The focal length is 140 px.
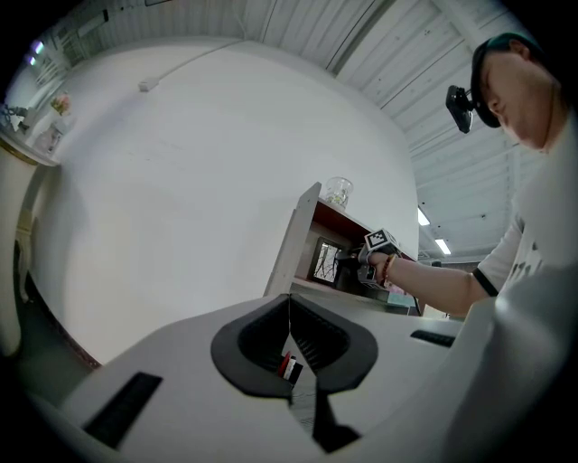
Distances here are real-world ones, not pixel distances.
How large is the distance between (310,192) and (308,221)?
4.72 inches

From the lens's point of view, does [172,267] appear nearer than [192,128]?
Yes

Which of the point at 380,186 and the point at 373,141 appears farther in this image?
the point at 373,141

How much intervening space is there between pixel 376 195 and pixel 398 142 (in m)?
0.970

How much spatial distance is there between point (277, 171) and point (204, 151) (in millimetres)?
271

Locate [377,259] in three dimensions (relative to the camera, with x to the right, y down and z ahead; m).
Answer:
(0.254, 0.083, 0.346)

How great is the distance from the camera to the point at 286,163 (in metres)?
0.491

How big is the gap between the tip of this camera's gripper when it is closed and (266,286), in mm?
310

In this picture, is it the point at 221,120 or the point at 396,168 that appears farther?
the point at 396,168

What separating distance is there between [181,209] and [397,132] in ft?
6.417

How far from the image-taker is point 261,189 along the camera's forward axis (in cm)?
44.0

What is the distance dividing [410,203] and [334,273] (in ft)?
2.984

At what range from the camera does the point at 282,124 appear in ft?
1.701

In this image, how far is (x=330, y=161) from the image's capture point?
1.871 ft

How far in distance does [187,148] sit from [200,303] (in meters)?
0.508

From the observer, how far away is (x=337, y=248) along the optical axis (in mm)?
475

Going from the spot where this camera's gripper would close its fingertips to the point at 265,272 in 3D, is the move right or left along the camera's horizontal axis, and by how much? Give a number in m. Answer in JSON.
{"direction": "left", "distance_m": 0.076}

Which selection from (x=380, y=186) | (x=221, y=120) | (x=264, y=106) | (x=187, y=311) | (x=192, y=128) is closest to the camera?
(x=187, y=311)

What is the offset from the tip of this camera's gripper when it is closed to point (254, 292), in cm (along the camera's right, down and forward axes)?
(-10.9, 13.3, 26.9)

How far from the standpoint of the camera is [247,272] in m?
0.385

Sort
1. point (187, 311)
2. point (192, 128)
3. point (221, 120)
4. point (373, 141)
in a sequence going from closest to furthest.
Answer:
point (187, 311), point (192, 128), point (221, 120), point (373, 141)

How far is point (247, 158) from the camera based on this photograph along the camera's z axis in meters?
0.441

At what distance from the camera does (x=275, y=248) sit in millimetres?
425

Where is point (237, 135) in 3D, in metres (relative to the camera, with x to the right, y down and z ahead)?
(-0.195, -0.361, 0.441)

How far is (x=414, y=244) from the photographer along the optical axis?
29.42 inches

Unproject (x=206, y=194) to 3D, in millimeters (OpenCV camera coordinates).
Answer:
(-252, -108, 378)

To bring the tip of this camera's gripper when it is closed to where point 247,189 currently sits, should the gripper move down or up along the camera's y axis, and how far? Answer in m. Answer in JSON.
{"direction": "up", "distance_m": 0.185}
